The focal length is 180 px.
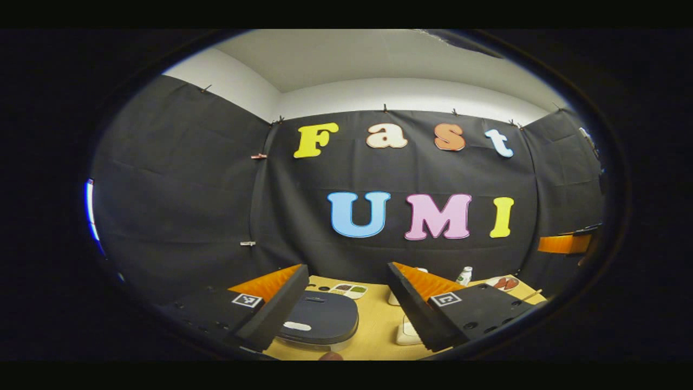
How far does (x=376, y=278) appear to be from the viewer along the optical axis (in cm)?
79.3

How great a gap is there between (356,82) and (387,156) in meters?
0.862

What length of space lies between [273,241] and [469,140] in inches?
54.94

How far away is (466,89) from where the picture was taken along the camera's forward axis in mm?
810

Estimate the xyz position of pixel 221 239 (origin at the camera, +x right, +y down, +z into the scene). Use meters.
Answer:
(-0.747, 0.287, 0.801)

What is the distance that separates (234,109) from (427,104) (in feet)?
4.192

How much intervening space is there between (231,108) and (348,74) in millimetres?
949

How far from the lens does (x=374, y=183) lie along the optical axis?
0.870 metres

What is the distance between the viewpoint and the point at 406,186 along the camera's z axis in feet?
2.697

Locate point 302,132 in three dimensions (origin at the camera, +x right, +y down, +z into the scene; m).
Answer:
(-0.291, -0.486, 1.045)

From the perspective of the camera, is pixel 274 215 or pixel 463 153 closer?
pixel 463 153

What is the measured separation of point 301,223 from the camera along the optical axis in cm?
92.5

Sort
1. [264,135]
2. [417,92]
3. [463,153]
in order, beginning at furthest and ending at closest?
[264,135]
[417,92]
[463,153]

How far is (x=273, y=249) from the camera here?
0.999 metres

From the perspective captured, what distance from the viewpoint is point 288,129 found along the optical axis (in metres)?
1.089

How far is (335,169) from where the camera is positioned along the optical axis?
0.939 meters

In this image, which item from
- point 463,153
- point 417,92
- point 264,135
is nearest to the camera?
point 463,153

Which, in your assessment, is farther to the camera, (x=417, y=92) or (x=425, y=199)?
(x=417, y=92)

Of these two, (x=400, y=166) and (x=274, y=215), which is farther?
(x=274, y=215)

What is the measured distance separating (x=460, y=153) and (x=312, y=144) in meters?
0.875

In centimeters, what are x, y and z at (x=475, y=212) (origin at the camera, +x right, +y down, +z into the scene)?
(65.9, 9.0, 70.8)

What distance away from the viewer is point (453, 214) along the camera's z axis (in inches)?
28.87

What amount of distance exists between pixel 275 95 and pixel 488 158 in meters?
1.801
